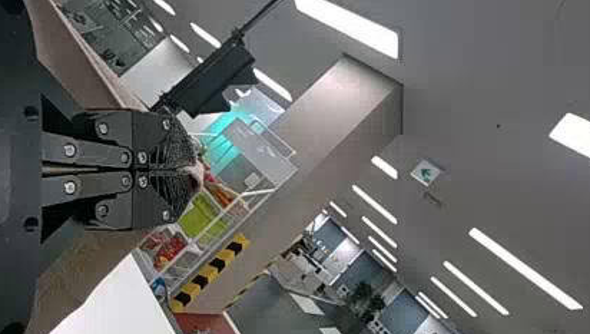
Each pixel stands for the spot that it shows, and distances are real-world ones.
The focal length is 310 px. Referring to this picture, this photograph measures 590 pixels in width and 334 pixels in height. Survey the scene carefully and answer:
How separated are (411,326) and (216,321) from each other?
31.348 feet

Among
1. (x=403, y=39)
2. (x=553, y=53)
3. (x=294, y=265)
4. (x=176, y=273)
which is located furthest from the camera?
(x=294, y=265)

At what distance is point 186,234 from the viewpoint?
193.6 centimetres

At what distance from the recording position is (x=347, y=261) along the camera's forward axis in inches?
414.92

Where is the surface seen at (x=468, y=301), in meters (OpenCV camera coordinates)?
(3.847, 2.979, 6.732)

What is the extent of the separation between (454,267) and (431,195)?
2480mm

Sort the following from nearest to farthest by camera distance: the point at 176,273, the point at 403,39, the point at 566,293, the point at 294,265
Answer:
the point at 176,273
the point at 403,39
the point at 566,293
the point at 294,265

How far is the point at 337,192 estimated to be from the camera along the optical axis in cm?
322.1

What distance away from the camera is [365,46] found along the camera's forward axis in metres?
2.75

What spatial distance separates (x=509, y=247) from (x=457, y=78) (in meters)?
2.40

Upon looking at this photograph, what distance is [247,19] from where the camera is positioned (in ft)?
15.12

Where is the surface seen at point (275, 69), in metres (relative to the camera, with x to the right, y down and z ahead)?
(-0.321, -1.627, 5.198)

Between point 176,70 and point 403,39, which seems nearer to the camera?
point 403,39

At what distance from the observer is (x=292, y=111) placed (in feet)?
9.75

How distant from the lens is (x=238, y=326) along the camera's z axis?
10.770ft

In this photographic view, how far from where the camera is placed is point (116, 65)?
9114 millimetres

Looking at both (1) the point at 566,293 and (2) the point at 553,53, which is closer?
(2) the point at 553,53

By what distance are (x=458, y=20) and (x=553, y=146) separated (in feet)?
3.38

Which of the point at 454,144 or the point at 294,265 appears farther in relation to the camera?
the point at 294,265

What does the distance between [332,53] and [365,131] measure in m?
1.04

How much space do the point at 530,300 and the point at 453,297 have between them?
12.508 feet

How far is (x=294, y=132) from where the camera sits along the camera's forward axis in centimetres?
284.8

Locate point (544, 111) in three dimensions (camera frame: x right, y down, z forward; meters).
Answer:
(1.507, -0.337, 1.827)
